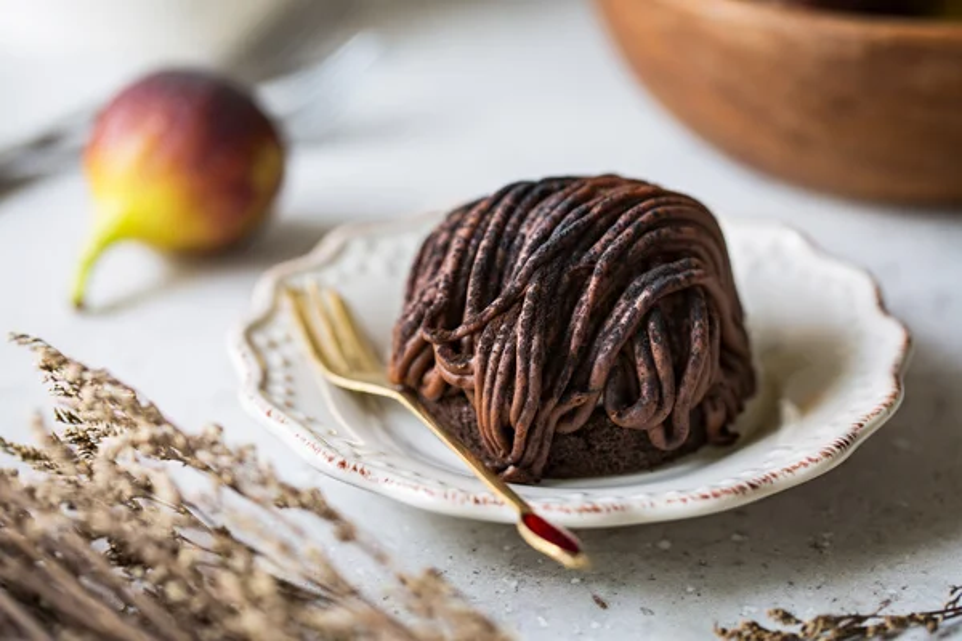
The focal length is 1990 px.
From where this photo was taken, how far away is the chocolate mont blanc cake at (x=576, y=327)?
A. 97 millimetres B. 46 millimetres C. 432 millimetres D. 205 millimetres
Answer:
C
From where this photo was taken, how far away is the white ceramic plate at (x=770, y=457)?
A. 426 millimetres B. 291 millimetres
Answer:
A
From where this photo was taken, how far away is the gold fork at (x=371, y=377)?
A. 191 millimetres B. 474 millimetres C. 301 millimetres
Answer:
B
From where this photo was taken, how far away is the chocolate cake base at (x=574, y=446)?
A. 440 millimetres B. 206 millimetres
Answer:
A
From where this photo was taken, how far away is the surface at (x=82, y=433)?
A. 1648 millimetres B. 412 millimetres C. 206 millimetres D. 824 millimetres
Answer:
B
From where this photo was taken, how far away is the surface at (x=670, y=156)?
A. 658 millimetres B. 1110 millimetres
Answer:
A
